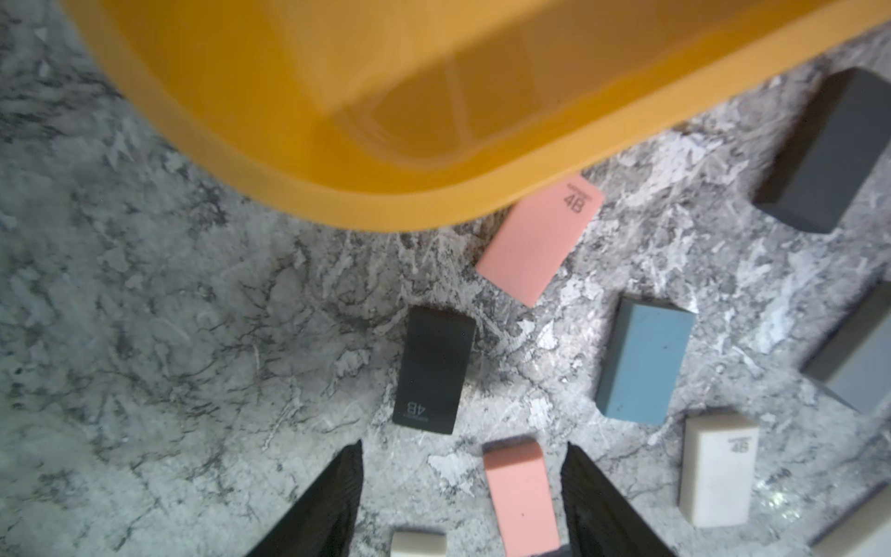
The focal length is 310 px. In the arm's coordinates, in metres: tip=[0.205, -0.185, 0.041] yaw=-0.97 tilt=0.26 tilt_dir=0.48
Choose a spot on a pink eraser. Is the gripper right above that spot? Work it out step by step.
Pink eraser: pixel (521, 497)
Where the gripper would land: (453, 409)
Offset right in the picture ~ 0.028 m
Offset up in the picture ~ -0.039 m
Picture right, in the arm's axes = (cos(yaw), sin(yaw)) = (cos(-0.97), sin(-0.97)) = (0.565, -0.825)
Picture up, in the arm's axes = (-sin(yaw), cos(yaw)) = (0.825, 0.565)
Move = offset right * picture right + offset up * picture up = 0.028 * (0.565, -0.825) + (-0.039) * (0.825, 0.565) = (-0.016, -0.045) m
Target = tip + move = (0.205, -0.185) + (-0.016, -0.045) = (0.189, -0.230) m
Length of the move = sqrt((-0.016)**2 + (-0.045)**2) = 0.048 m
Lined up (within 0.02 m)? 0.048 >= 0.02, so no
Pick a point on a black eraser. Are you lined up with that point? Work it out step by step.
Black eraser: pixel (434, 369)
Where the gripper would land: (453, 409)
Offset right in the picture ~ -0.007 m
Offset up in the picture ~ 0.015 m
Picture right, in the arm's axes = (cos(yaw), sin(yaw)) = (cos(-0.97), sin(-0.97)) = (0.565, -0.825)
Picture up, in the arm's axes = (-sin(yaw), cos(yaw)) = (0.825, 0.565)
Move = offset right * picture right + offset up * picture up = -0.007 * (0.565, -0.825) + 0.015 * (0.825, 0.565) = (0.008, 0.014) m
Target = tip + move = (0.205, -0.185) + (0.008, 0.014) = (0.213, -0.171) m
Length of the move = sqrt(0.008**2 + 0.014**2) = 0.016 m
Lined up (within 0.02 m)? 0.016 < 0.02, so yes
